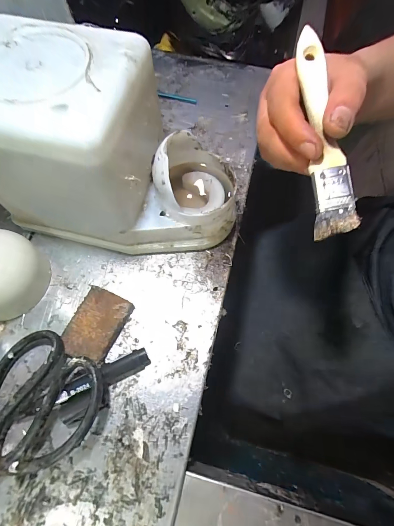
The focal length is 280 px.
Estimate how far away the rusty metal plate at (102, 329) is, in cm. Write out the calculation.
Opposite edges: (114, 293), (76, 357)
True size across the line of sight ~ 7.5 cm
Size in the image = sqrt((114 - 76)**2 + (357 - 293)**2) = 74 px
Distance from the camera = focal length * true size / size in the image = 280 * 7.5 / 74 = 28.4 cm
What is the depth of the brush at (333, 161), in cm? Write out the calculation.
Opposite edges: (309, 25), (331, 236)
True size across the line of sight ~ 14.8 cm
Size in the image = sqrt((331 - 309)**2 + (236 - 25)**2) = 212 px
Distance from the camera = focal length * true size / size in the image = 280 * 14.8 / 212 = 19.5 cm
